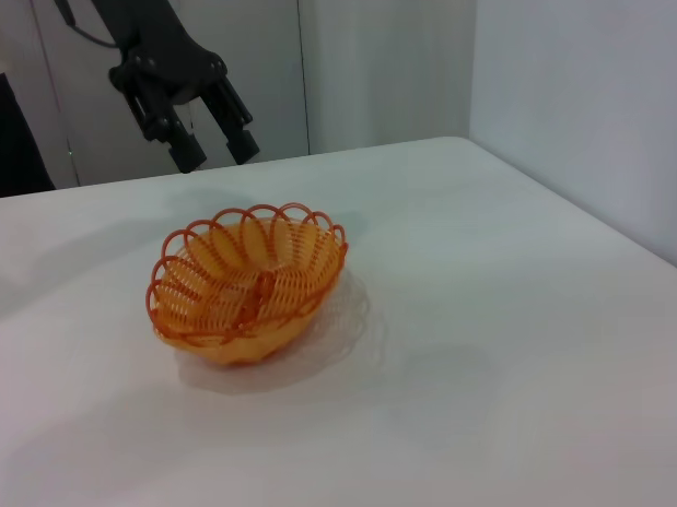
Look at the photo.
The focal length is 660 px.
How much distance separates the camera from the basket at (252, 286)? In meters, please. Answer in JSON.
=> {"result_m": 0.506}
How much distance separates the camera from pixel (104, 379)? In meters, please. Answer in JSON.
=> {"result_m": 0.416}
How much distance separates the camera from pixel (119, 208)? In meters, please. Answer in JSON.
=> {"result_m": 0.638}
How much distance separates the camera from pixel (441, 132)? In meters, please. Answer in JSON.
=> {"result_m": 1.026}
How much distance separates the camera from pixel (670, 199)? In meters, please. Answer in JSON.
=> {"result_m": 0.530}
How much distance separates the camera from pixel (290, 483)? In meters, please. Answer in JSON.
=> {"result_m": 0.343}
